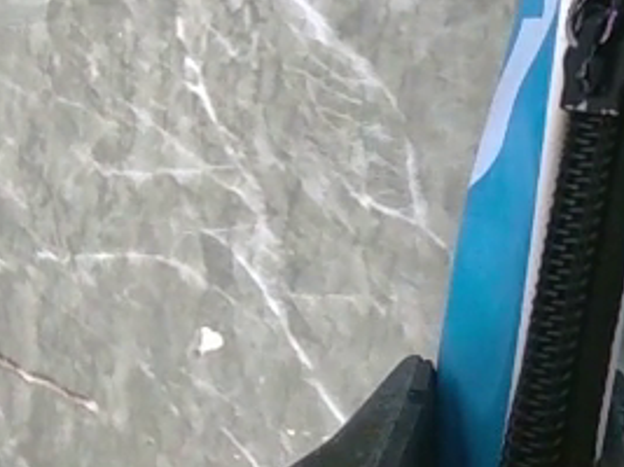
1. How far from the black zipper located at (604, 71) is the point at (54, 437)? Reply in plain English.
They're about 39.5 cm apart.
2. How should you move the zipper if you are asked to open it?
Pull the slider gently along its track
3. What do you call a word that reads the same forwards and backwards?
A palindrome
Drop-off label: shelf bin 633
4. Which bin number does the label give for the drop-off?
Bin 633
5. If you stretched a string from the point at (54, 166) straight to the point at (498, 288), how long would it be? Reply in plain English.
The distance is about 35.5 cm.
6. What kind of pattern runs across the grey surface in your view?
It has irregular white veins running through it, like marble.
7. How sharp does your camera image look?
Somewhat soft and blurry
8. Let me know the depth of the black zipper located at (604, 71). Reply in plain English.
The black zipper located at (604, 71) sits about 10.2 cm away.
